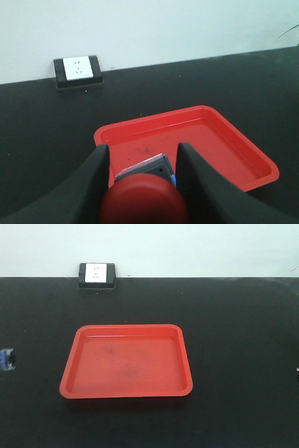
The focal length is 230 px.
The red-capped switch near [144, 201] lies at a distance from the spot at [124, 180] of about 0.016 m.
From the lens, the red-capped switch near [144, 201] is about 0.079 m away.
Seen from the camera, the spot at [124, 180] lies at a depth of 0.092 m.
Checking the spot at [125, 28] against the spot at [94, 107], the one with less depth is the spot at [94, 107].
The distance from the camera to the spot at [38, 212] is 0.063 m.
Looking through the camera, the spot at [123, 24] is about 0.815 m away.
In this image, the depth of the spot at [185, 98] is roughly 0.737 m.
